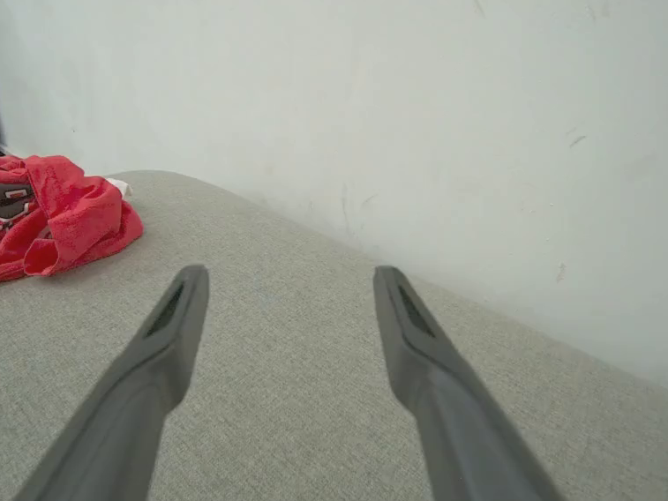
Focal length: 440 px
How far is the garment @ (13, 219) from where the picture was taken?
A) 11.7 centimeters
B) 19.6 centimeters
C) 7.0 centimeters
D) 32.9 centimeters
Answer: D) 32.9 centimeters
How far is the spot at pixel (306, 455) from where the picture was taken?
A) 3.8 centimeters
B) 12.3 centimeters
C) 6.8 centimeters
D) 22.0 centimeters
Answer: D) 22.0 centimeters
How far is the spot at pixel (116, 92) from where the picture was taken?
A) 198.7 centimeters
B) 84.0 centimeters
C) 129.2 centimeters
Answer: B) 84.0 centimeters
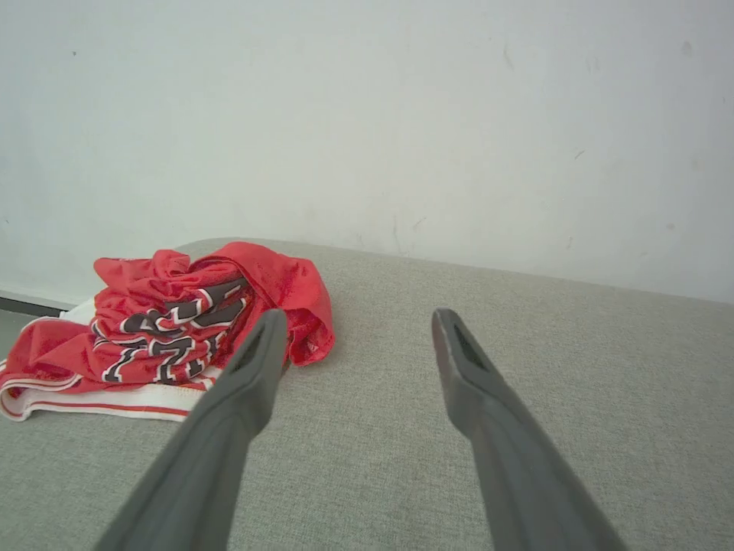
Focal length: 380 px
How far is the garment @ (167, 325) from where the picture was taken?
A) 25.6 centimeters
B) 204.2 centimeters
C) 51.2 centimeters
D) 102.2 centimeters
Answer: A) 25.6 centimeters
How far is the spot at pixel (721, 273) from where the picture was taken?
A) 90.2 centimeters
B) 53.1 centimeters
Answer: B) 53.1 centimeters
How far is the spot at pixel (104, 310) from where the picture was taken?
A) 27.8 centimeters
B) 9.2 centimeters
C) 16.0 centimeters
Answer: A) 27.8 centimeters
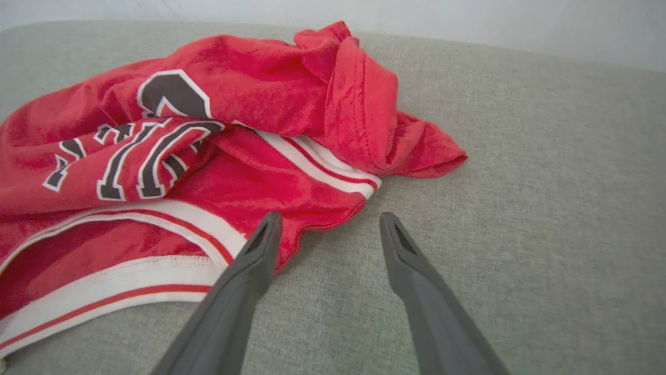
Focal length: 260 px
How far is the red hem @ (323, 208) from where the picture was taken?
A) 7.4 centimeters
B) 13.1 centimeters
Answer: B) 13.1 centimeters
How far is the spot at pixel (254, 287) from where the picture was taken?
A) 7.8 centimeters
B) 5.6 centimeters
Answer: A) 7.8 centimeters
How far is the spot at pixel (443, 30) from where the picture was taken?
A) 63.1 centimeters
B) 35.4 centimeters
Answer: B) 35.4 centimeters
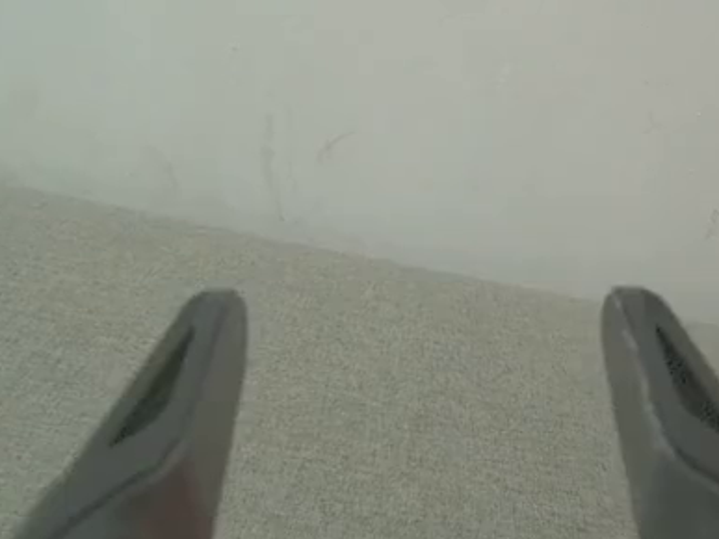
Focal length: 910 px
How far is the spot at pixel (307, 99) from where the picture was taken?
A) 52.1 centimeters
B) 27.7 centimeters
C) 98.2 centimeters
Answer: A) 52.1 centimeters
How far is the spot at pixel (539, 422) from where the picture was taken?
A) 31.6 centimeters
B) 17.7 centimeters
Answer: A) 31.6 centimeters
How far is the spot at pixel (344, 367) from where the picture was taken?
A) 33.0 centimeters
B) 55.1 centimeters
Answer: A) 33.0 centimeters
